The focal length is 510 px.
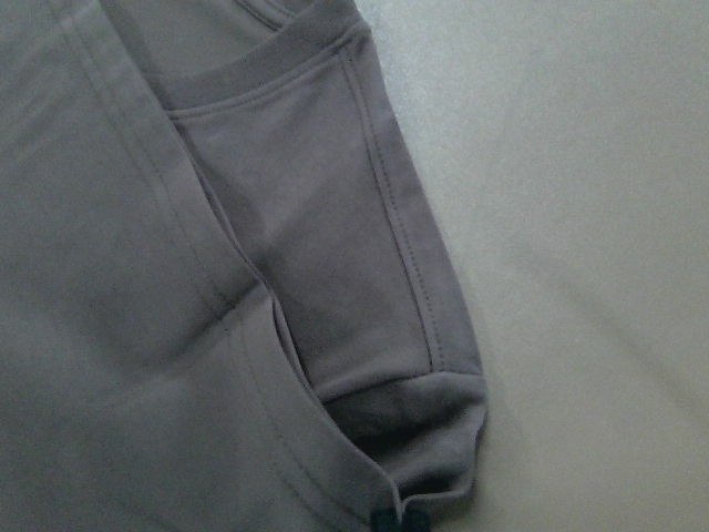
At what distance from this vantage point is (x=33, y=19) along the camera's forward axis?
0.740 feet

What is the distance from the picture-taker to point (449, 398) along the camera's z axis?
0.165 metres

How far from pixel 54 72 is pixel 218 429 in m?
0.166

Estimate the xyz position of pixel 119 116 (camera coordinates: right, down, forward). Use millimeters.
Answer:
(-96, -60, 208)

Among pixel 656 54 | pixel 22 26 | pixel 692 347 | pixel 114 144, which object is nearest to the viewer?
pixel 692 347

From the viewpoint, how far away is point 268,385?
17.1 centimetres

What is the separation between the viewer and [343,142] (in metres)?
0.191

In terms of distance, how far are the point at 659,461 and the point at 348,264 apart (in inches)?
4.53

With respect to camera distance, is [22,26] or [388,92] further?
[22,26]

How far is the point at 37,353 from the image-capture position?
0.193 metres

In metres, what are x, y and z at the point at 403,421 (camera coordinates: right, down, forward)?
(0.015, 0.051, 0.166)

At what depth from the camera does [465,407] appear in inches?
6.47

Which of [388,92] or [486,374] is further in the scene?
[388,92]

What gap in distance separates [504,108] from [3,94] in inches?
8.23

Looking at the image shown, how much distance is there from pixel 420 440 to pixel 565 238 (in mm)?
82

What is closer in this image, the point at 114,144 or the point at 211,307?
the point at 211,307

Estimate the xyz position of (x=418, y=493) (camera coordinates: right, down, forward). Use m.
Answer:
(0.019, 0.071, 0.159)

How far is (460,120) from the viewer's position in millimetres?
186

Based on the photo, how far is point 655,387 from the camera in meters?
0.159

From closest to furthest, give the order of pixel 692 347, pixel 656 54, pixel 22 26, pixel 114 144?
pixel 692 347 → pixel 656 54 → pixel 114 144 → pixel 22 26

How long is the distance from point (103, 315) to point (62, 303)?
0.061 feet

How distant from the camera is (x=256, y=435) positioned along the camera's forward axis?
169mm

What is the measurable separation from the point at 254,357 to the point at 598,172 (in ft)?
0.439
